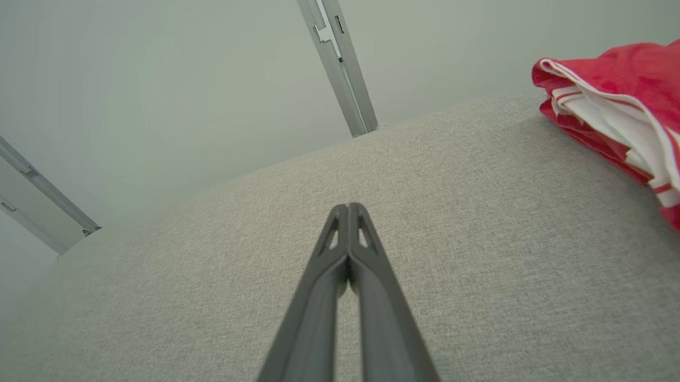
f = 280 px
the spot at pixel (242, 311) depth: 23 centimetres.
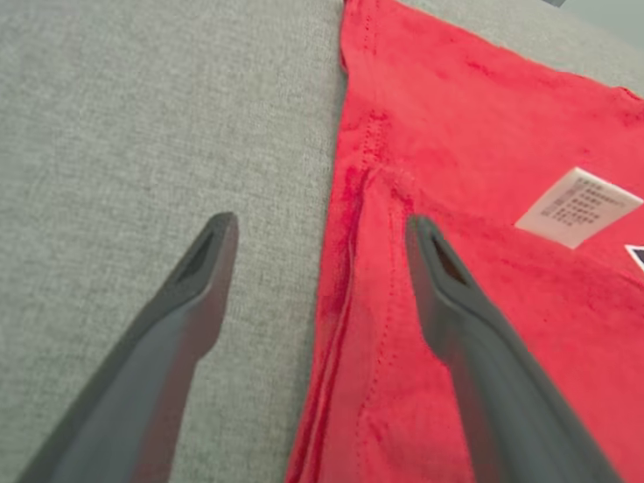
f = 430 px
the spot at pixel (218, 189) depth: 15 centimetres.
